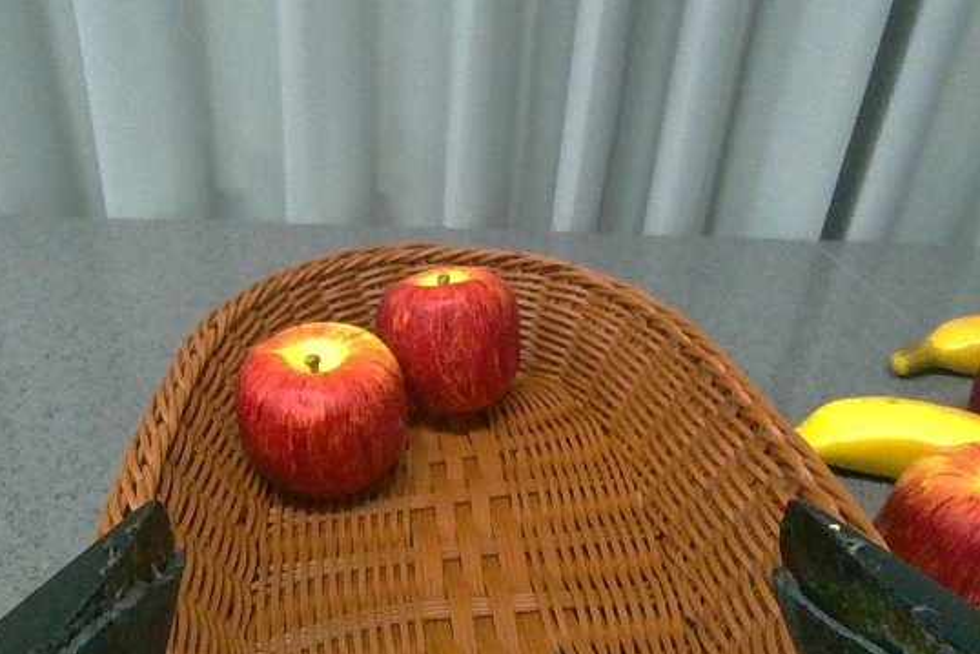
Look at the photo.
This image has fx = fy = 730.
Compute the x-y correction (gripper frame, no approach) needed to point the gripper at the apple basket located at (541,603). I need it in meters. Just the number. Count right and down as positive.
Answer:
(0.043, 0.141)
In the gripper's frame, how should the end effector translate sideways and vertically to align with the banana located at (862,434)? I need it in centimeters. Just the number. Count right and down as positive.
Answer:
(21.0, 13.2)
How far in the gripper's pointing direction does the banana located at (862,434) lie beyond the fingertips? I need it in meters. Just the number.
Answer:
0.199
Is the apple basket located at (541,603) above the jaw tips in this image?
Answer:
no
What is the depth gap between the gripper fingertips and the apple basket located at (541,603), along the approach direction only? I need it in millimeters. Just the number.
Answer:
107
